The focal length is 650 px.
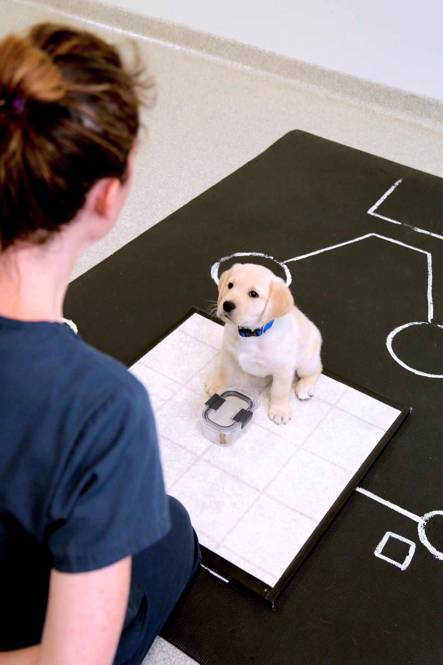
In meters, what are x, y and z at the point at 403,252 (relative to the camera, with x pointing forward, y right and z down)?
(2.15, 0.60, -0.26)

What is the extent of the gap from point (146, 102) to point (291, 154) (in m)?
2.09

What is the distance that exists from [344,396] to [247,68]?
2.26m

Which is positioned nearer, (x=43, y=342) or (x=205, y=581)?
(x=43, y=342)

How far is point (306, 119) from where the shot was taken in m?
2.93

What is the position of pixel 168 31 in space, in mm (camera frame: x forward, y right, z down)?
(3451, -283, -1600)

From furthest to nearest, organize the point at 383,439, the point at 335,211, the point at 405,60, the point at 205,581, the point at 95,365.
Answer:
the point at 405,60
the point at 335,211
the point at 383,439
the point at 205,581
the point at 95,365

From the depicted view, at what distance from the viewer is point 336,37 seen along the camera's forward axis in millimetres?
2950

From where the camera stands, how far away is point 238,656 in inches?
45.7

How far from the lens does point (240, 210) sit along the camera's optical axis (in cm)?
230

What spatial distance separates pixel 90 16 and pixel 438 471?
3215 mm

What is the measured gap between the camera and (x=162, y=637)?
3.90 ft

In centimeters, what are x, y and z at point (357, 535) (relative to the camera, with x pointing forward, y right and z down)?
(136, 28, 42)

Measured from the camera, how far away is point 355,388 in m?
1.67

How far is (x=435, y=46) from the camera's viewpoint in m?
2.75

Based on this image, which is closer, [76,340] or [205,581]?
[76,340]

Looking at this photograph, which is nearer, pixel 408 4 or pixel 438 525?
pixel 438 525

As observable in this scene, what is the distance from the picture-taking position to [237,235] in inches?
85.8

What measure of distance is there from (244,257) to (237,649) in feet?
4.00

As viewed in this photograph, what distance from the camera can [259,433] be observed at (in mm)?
1551

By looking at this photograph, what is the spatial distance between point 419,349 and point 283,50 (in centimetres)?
197

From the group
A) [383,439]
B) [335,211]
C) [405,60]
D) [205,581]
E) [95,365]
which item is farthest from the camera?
[405,60]

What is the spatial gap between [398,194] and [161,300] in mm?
1081
